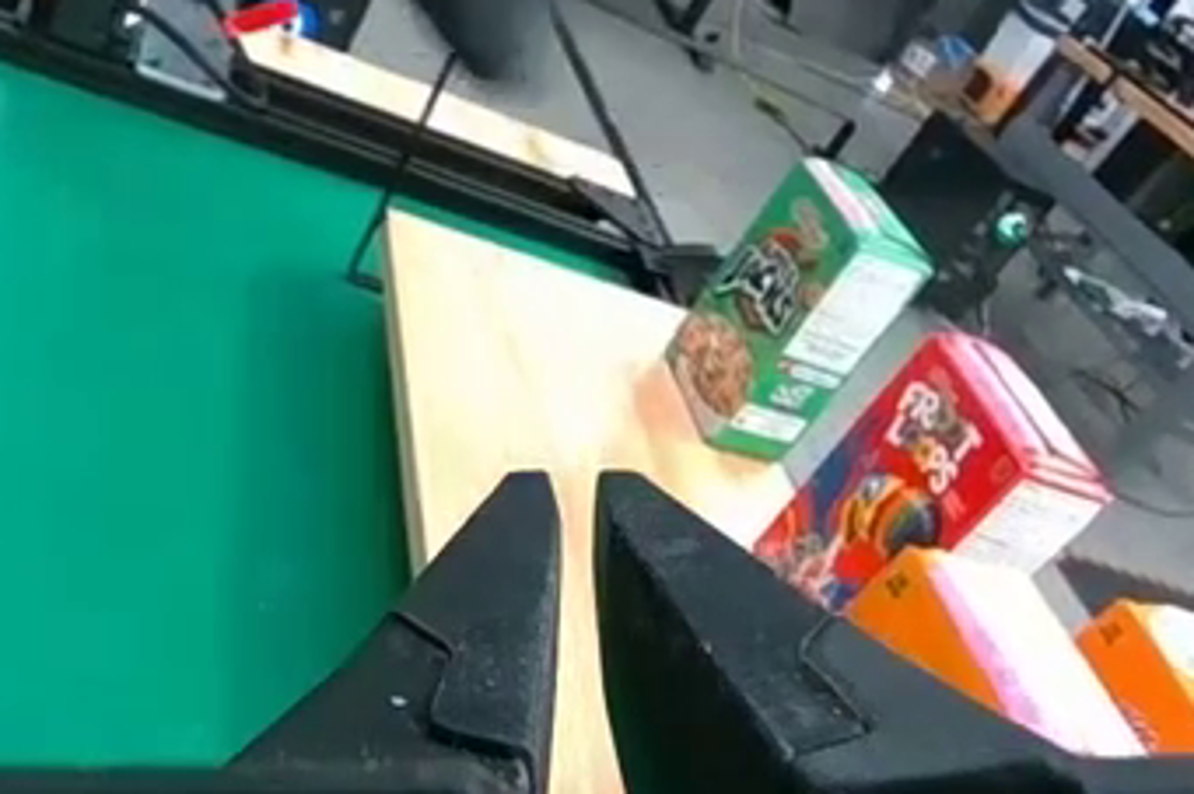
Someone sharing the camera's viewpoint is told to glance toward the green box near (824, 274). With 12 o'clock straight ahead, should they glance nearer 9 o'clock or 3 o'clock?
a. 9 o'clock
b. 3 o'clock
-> b
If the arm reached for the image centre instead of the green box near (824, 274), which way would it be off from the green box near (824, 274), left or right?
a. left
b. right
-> a
